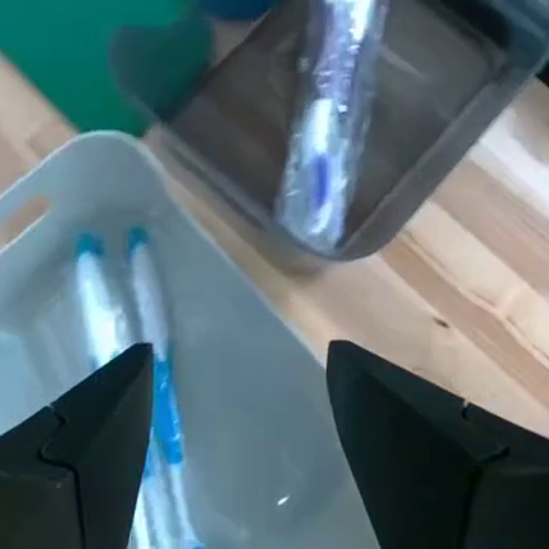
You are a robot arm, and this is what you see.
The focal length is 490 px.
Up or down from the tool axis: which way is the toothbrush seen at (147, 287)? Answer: Down
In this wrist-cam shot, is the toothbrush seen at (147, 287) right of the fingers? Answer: No
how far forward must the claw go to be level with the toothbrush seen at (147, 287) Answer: 13.0 centimeters
